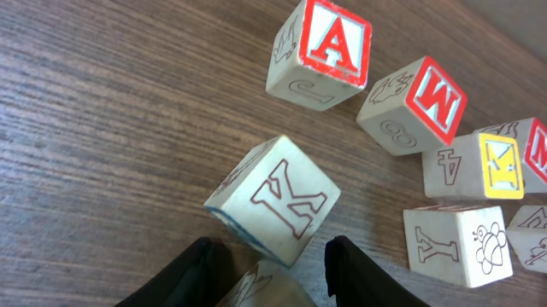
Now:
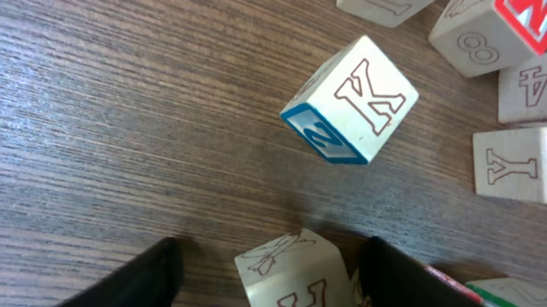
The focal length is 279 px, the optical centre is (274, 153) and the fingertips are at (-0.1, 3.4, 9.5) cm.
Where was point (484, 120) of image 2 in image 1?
[412, 196]
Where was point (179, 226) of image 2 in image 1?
out of view
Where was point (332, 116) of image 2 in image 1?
[248, 223]
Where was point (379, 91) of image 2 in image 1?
[300, 192]
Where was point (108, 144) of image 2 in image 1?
out of view
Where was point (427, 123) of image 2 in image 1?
[359, 202]
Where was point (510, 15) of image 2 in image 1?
[420, 111]
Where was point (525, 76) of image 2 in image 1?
[442, 156]
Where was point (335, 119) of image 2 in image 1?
[252, 227]
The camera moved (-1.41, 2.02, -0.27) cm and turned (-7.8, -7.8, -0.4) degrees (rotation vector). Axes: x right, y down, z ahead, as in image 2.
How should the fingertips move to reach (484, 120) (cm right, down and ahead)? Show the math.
Match in image 1: (412, 196)
Lens distortion: small
Corrected for the turn = (412, 196) rotated by (7.8, 7.8, 0.4) degrees = (461, 161)
Parallax in y = 161 − 120 = 41 px
Pixels from centre = 161 − 153 = 8 px
Depth = (focal length × move down − pixels from centre × move ahead) ÷ parallax = (279 × 2.02 − 8 × (-0.27)) ÷ 41 = (563.58 − (-2.16)) ÷ 41 = 565.74 ÷ 41 = 13.8 cm
Right of the camera = (x − centre x) × depth ÷ focal length = (484 − 274) × 13.8 ÷ 279 = 10.4 cm
Down from the camera = (y − centre y) × depth ÷ focal length = (120 − 153) × 13.8 ÷ 279 = -1.6 cm
Offset = (right, down, depth) − fingertips = (10.4, -1.6, 13.8) − (-0.1, 3.4, 9.5) = (10.5, -5.0, 4.3) cm
Would closing now pinch that exact spot? no
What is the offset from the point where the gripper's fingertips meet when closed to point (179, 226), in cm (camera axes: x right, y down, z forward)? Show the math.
Match in image 1: out of view, so can't triangulate
Estimated depth ≈ 10.1 cm
Right of the camera = (x − centre x) × depth ÷ focal length = (179 − 274) × 10.1 ÷ 279 = -3.4 cm
Down from the camera = (y − centre y) × depth ÷ focal length = (226 − 153) × 10.1 ÷ 279 = 2.6 cm
Offset = (right, down, depth) − fingertips = (-3.4, 2.6, 10.1) − (-0.1, 3.4, 9.5) = (-3.3, -0.8, 0.6) cm
Would closing now pinch that exact spot? maybe
